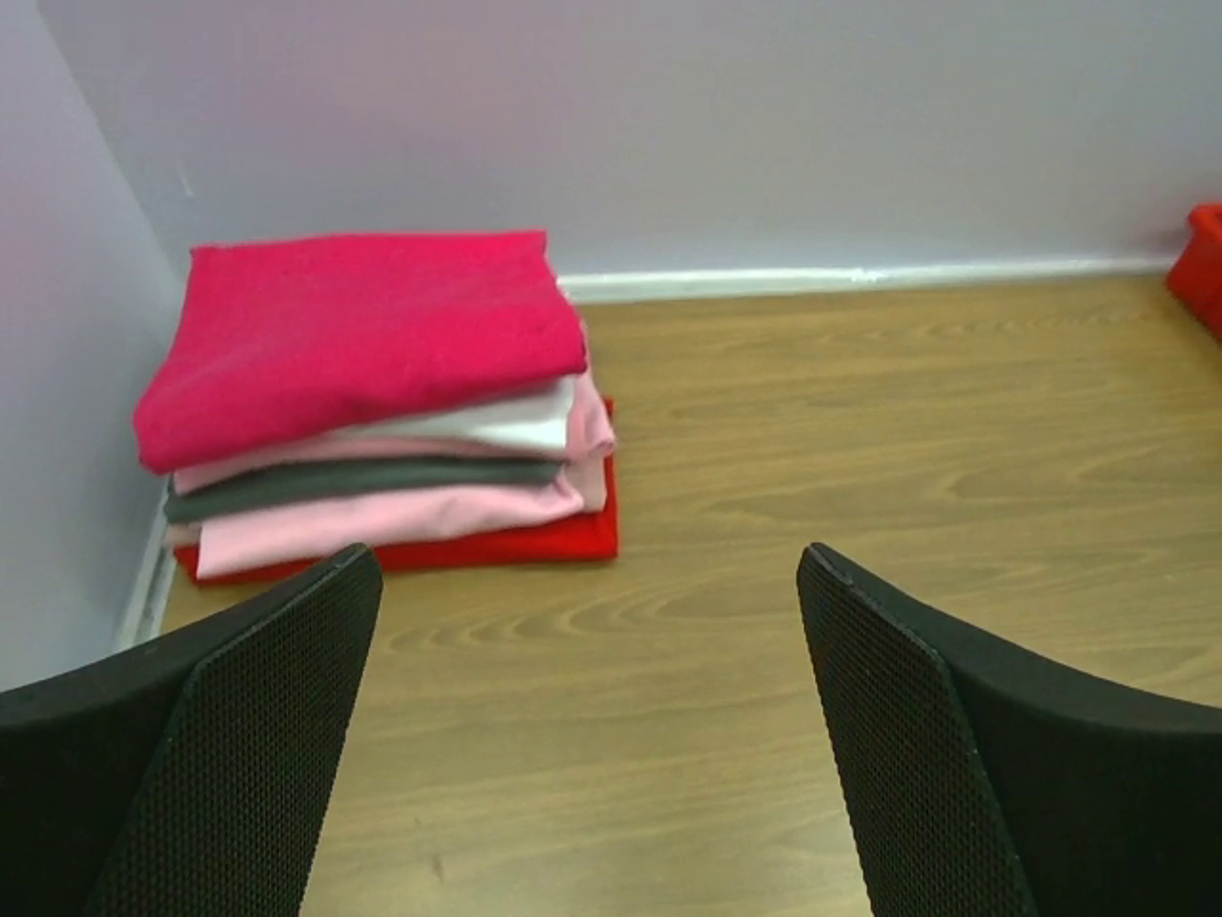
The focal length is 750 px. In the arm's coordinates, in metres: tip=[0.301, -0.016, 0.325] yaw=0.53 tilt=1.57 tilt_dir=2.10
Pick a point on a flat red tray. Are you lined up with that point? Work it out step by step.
Flat red tray: at (516, 543)
Where the gripper would land if it went straight down: (577, 883)
Gap right in the image: about -0.046 m
Gap up in the image: about 0.190 m
Image right, in the arm's axes = (cos(yaw), sin(yaw)) = (cos(0.53), sin(0.53)) = (0.863, 0.506)
Image up, in the arm's axes = (-sin(yaw), cos(yaw)) = (-0.506, 0.863)
Move = gap right * image right + gap up * image up = -0.046 * (0.863, 0.506) + 0.190 * (-0.506, 0.863) = (-0.136, 0.141) m
Target = tip + move = (0.301, -0.016) + (-0.136, 0.141) = (0.165, 0.125) m
Length of the move = sqrt((-0.136)^2 + 0.141^2) = 0.196 m
Lined up (within 0.02 m)? 0.196 >= 0.02, so no
